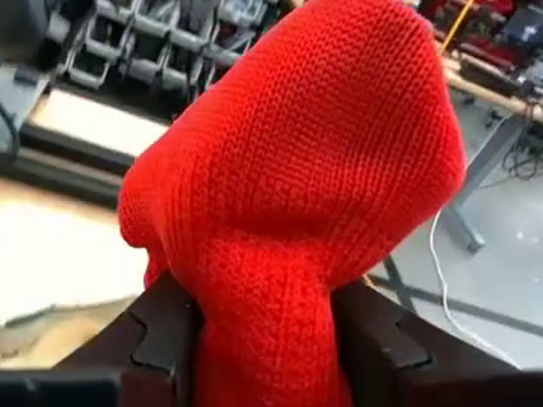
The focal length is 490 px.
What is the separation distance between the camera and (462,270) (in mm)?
2600

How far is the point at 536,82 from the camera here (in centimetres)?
259.0

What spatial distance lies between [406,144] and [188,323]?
43 mm

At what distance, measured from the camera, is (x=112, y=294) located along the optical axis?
36.8 centimetres

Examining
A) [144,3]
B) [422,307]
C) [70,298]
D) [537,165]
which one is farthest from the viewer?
[537,165]

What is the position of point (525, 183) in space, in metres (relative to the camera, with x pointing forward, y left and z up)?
(4.211, -1.981, 0.162)

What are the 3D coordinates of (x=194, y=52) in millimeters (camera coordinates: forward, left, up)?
(2054, 336, 649)

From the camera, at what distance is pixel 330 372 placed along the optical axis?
77mm

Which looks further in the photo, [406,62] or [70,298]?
[70,298]

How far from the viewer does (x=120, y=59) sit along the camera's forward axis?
2002 millimetres

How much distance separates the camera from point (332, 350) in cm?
7.7

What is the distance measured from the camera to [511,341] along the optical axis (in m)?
2.295

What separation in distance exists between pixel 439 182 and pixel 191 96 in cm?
213.3

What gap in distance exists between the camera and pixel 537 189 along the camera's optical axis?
4.239 meters

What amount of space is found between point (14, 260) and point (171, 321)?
1.077 feet

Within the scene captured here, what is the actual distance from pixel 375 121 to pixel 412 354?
3.3 centimetres

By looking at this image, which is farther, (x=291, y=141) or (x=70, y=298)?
(x=70, y=298)

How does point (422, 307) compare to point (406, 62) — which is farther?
point (422, 307)

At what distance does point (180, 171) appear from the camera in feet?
0.254

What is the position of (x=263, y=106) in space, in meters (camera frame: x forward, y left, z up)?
(0.074, 0.001, 0.015)

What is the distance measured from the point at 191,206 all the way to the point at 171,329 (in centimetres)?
1.9

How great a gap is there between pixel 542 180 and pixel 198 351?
16.245 feet

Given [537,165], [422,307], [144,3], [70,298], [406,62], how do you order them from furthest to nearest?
[537,165] → [422,307] → [144,3] → [70,298] → [406,62]
